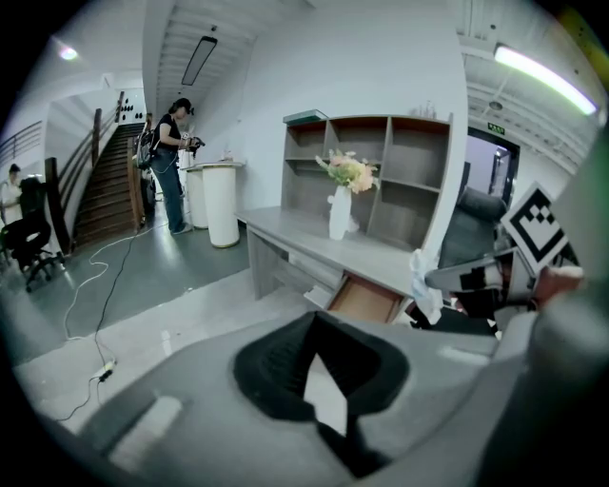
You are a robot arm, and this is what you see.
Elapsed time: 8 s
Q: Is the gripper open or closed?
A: The gripper's jaws look open, with a gap between them.
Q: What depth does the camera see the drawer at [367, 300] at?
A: 45.8 cm
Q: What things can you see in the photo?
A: A desk with shelves, a vase of flowers, an open drawer, a staircase, people, office chairs, cables and a black-and-white marker are in view.
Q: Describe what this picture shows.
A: A wide-angle view from a gripper shows a grey desk with shelves and a vase of flowers in a white-walled room, with people and a wooden staircase in the background.
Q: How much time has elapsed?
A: 8 seconds have elapsed.
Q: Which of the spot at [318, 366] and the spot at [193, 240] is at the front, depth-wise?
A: the spot at [318, 366]
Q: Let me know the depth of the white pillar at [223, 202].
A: 111.5 cm
